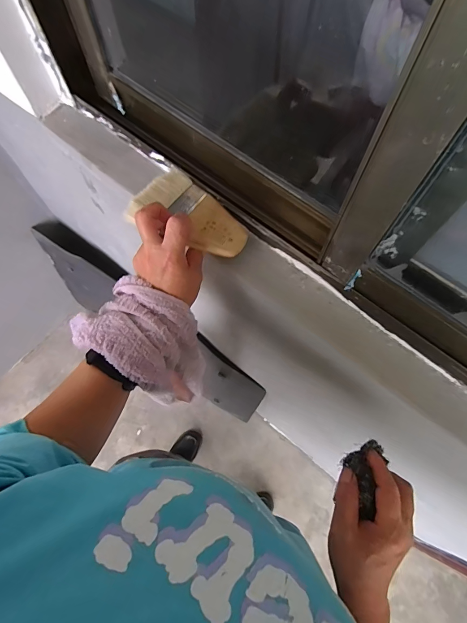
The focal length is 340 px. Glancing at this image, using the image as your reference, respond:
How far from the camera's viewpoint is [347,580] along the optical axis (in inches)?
12.38

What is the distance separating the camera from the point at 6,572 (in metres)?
0.149

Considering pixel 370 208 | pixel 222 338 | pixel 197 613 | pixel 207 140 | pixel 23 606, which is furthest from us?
pixel 222 338

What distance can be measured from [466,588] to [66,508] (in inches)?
62.64

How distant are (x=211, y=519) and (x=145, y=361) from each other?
187 millimetres

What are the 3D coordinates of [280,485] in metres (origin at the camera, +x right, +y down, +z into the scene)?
(0.178, 0.659, 1.301)

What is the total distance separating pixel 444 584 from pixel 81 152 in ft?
5.349

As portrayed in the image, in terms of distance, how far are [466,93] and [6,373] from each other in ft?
5.507

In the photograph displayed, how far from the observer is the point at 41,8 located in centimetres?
40.1

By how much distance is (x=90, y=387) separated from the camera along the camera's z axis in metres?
0.364

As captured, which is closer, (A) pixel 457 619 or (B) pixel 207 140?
(B) pixel 207 140

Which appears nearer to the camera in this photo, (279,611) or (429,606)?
(279,611)

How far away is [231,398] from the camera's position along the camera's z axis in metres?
1.224

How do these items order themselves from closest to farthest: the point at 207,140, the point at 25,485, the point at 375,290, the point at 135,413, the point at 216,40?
the point at 25,485, the point at 375,290, the point at 207,140, the point at 216,40, the point at 135,413

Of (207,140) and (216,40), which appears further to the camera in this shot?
(216,40)

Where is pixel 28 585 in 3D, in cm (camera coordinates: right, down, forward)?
(-8.9, 11.8, 14.8)

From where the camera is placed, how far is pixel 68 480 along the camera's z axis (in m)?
0.207

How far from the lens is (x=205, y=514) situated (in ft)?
0.713

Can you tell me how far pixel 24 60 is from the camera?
446 millimetres

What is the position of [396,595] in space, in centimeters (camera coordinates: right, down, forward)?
(58.2, 101.4, 122.2)

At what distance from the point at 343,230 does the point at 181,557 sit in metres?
0.287

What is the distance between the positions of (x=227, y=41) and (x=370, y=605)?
138.8 cm

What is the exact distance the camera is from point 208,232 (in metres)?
0.405
